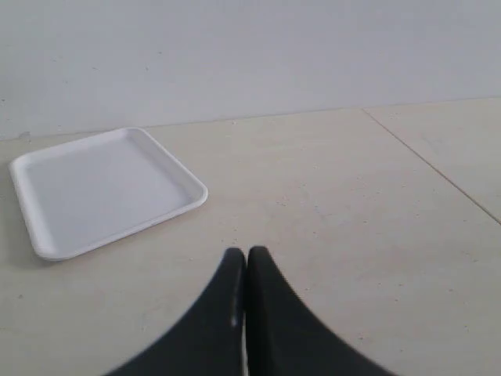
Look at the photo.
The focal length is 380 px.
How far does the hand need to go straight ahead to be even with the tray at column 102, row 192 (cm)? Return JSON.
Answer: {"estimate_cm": 35.9}
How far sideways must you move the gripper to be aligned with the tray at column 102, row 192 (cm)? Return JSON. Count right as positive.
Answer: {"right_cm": -18.3}
